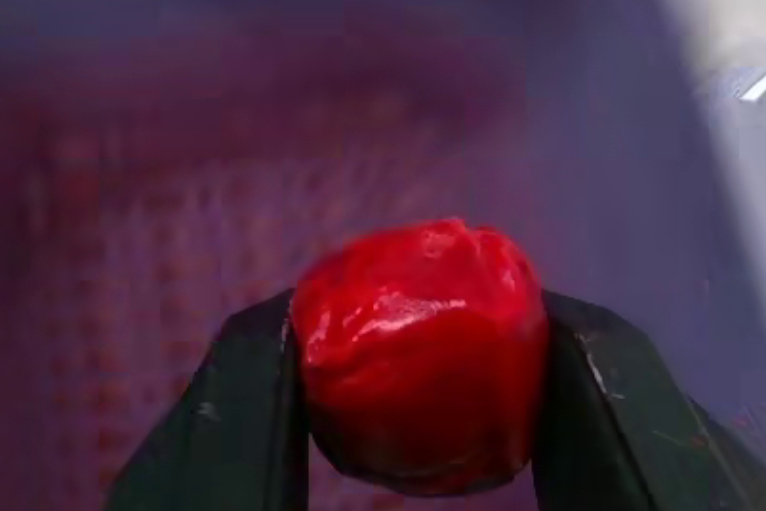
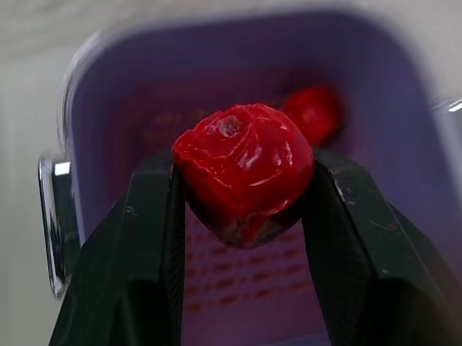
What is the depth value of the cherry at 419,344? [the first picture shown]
7.2 centimetres.

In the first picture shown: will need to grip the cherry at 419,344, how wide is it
2.5 centimetres.

